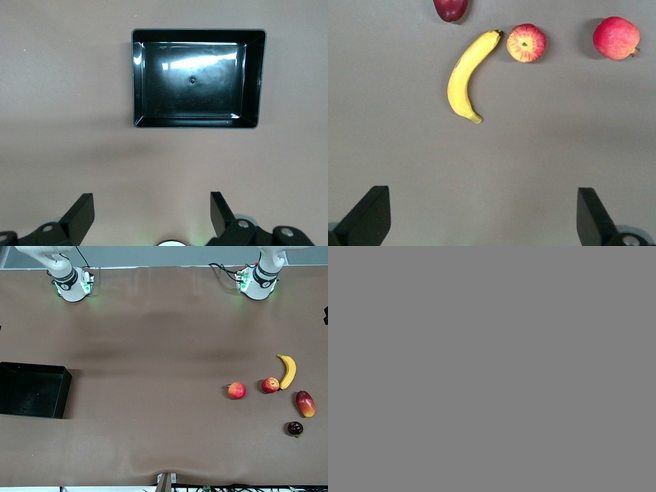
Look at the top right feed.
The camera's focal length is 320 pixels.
For the tool tip to get to the apple near x=526, y=43, move it 0.051m to the right, 0.098m up and 0.414m forward.
